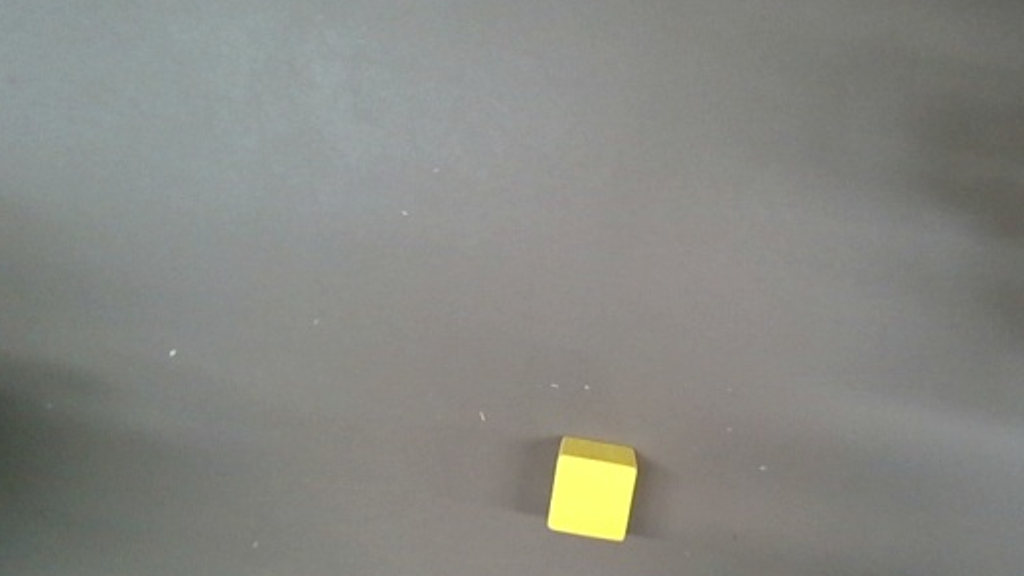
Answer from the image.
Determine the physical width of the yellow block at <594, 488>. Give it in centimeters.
~4.7 cm
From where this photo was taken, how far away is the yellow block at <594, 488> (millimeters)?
~472 mm
